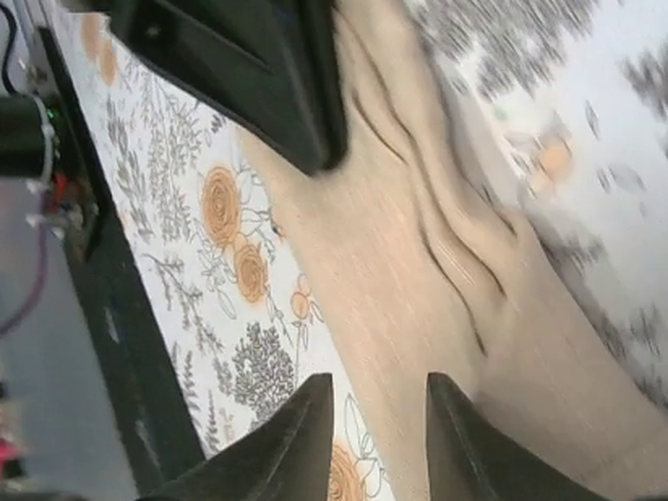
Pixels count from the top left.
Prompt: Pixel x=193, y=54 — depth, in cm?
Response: In this image, the depth of pixel x=193, y=54 is roughly 23.0 centimeters.

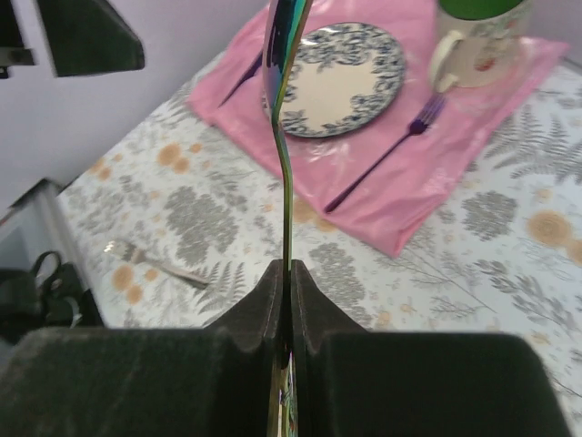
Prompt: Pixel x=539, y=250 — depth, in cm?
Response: In this image, the depth of pixel x=539, y=250 is roughly 38.0 centimeters.

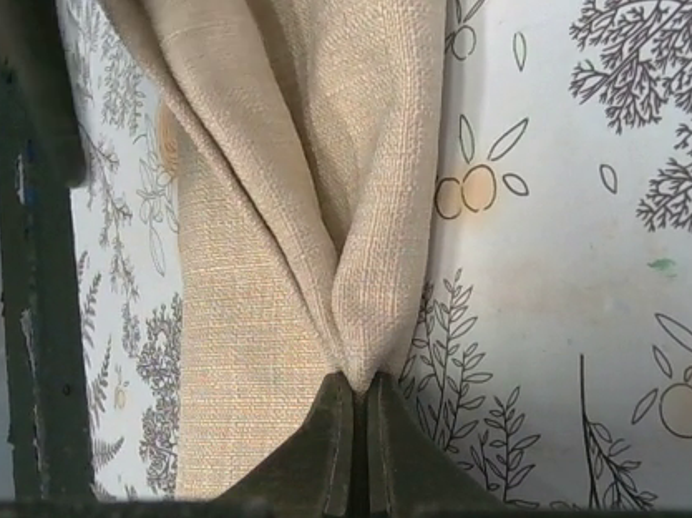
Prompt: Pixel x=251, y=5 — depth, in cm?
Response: In this image, the depth of pixel x=251, y=5 is roughly 17.6 centimeters.

